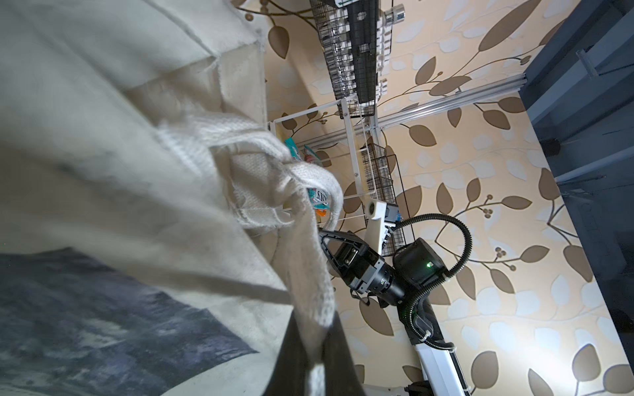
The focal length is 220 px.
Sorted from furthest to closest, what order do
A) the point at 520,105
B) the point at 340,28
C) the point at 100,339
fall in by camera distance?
the point at 520,105
the point at 340,28
the point at 100,339

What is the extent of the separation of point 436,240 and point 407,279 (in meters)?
0.486

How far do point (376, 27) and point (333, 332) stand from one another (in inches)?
16.20

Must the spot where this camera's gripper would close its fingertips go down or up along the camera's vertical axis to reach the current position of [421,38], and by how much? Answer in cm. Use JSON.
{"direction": "up", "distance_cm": 45.1}

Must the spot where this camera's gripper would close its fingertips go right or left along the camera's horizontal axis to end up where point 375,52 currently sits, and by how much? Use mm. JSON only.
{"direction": "right", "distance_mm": 106}

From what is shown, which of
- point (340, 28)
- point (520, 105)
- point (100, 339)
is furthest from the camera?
point (520, 105)

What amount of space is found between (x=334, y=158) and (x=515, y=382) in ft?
3.080

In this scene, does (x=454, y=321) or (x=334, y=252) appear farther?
(x=454, y=321)

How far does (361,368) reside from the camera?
0.812 meters

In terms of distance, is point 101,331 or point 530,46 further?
point 530,46

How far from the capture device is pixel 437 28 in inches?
22.36

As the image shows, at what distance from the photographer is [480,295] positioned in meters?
0.742

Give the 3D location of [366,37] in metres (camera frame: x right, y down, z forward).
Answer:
(0.084, -0.251, 0.367)

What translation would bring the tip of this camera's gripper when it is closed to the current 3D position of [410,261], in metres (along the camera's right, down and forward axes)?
(0.171, 0.054, 0.306)

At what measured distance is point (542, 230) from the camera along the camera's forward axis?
72.4 centimetres

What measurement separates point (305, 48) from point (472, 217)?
0.753m

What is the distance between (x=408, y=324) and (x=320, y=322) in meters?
0.427

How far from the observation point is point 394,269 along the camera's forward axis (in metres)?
0.426

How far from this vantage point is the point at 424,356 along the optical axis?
0.451m

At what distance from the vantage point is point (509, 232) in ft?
2.458

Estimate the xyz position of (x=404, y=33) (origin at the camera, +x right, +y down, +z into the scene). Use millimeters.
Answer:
(227, -397, 567)

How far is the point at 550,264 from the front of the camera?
70.2 cm

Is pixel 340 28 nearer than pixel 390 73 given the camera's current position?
Yes

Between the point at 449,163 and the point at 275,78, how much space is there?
687 millimetres

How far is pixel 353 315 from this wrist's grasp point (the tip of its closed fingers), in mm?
853

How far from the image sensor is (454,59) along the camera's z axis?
674 millimetres

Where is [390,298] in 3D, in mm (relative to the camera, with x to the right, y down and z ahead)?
(141, 175, 420)
